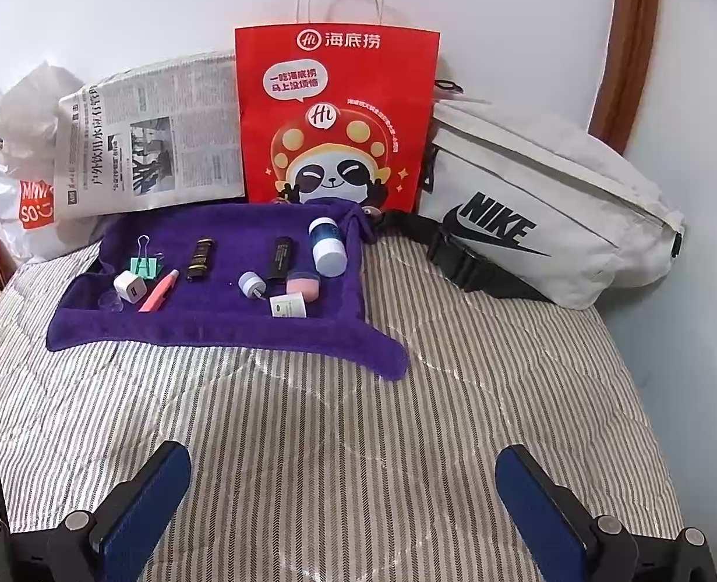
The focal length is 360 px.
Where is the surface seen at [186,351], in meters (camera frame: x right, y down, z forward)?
(-0.168, 0.055, 0.317)

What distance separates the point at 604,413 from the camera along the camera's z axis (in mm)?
293

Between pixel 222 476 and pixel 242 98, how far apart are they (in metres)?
0.405

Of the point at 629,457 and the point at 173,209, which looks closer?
the point at 629,457

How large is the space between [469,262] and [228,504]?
0.341 meters

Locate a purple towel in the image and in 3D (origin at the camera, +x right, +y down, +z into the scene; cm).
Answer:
[220, 333], at (-12.6, 3.7, 31.0)

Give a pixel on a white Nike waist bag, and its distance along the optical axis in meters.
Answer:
(546,202), 0.354 meters

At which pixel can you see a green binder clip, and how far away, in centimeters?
(145,263), 38.3 centimeters

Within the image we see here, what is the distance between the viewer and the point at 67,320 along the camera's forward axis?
0.296 meters

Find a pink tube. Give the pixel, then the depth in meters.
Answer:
(160,291), 0.355 meters

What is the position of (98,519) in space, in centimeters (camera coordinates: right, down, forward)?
(-6.1, 5.1, 5.4)

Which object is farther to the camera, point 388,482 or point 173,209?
point 173,209

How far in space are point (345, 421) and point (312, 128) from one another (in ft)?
1.093

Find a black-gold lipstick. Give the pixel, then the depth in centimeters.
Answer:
[201, 259], 40.0 centimeters

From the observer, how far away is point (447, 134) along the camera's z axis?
0.406m

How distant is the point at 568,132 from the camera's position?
328mm

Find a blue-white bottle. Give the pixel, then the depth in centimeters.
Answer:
(328,248), 38.4 centimeters

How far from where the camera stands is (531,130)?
0.346m

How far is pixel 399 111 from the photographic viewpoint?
39.1 cm

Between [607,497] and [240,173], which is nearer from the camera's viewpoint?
[607,497]

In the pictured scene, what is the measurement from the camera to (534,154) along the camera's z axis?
341 mm

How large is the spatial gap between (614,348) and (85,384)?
0.607 metres

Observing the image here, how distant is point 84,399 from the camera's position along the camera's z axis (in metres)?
0.264
